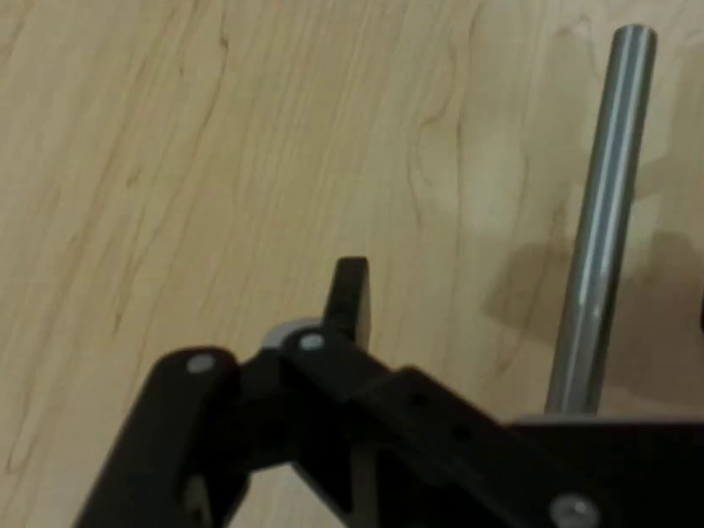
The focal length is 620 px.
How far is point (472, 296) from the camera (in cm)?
19.6
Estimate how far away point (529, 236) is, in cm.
19.7
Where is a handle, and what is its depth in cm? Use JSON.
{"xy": [603, 214], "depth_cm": 15.3}
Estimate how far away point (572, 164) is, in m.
0.200
